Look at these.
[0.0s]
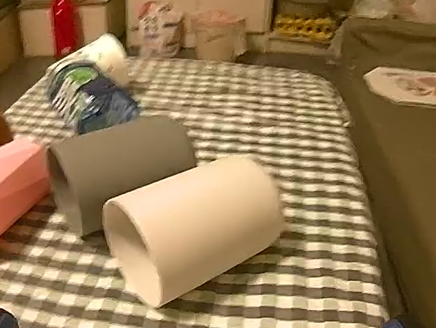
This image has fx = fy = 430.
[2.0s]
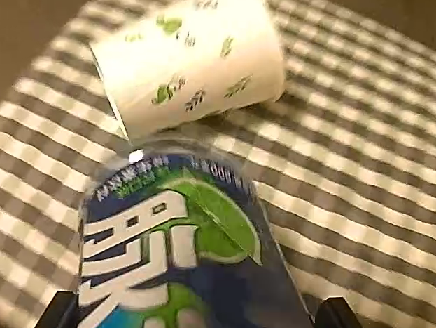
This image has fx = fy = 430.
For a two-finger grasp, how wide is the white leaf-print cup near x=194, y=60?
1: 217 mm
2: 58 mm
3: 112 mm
2: 58 mm
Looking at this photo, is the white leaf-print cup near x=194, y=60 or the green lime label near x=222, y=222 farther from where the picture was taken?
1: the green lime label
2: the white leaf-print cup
2: the white leaf-print cup
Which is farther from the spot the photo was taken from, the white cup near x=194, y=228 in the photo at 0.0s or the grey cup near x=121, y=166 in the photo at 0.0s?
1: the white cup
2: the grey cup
2: the grey cup
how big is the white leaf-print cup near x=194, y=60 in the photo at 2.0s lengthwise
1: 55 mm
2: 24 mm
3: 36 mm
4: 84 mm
4: 84 mm
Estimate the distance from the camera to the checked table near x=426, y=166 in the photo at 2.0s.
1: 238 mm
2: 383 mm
1: 238 mm
